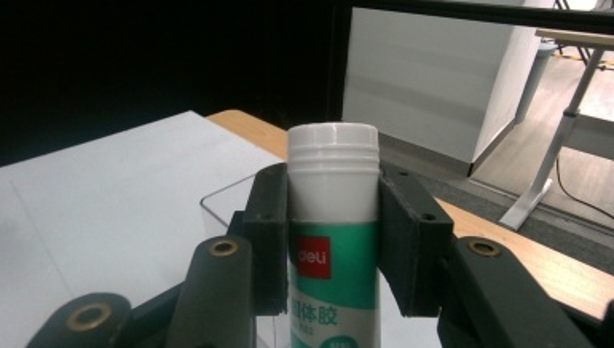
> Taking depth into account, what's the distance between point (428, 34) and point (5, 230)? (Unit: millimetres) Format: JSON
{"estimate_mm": 1551}
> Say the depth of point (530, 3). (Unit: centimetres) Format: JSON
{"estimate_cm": 132.6}
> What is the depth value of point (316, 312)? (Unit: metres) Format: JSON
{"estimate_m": 0.089}
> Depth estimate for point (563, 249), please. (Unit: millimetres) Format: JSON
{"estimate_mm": 1244}
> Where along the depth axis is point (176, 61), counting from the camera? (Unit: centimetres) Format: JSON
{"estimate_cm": 96.8}
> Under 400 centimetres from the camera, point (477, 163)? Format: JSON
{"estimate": true}
